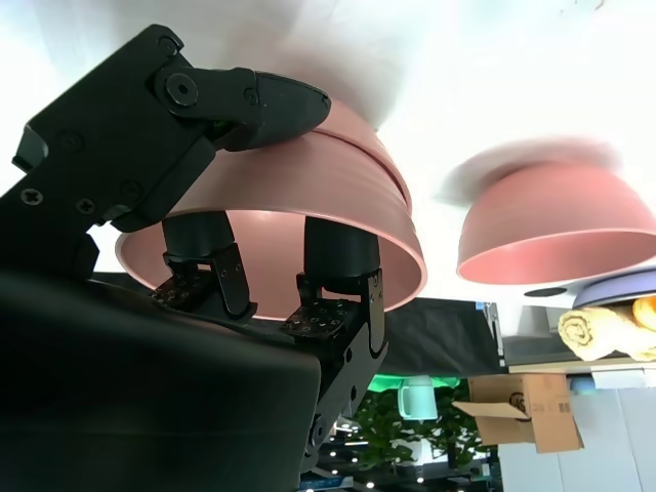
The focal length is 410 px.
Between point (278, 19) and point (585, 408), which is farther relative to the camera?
point (585, 408)

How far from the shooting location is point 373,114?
0.648 feet

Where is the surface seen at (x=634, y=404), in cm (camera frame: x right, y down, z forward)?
(129.7, 66.3, 170.1)

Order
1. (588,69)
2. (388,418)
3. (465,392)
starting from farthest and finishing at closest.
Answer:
(388,418) → (465,392) → (588,69)

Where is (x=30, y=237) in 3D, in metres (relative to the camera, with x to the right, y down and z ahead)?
(-0.047, -0.002, 0.063)

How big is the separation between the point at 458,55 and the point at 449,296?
48.5 cm

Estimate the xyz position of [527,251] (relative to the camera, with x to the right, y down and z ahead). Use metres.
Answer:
(0.153, 0.002, 0.312)

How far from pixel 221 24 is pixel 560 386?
207.9 cm

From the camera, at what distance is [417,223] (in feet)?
1.106

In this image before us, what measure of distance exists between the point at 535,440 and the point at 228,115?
2.043 meters

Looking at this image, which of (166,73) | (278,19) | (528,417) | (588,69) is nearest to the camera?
(166,73)

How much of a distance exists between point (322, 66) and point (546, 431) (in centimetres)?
201.9

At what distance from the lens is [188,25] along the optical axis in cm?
14.5

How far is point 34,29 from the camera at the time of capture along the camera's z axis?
14.5cm

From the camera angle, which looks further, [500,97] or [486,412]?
[486,412]

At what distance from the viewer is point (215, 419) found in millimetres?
67

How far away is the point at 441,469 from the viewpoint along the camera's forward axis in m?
6.260

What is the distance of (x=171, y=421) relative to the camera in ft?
0.203

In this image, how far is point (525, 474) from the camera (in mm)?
2135

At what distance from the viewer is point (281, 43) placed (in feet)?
0.506

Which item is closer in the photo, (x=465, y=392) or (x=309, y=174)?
(x=309, y=174)

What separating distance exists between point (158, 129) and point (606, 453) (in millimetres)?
2330
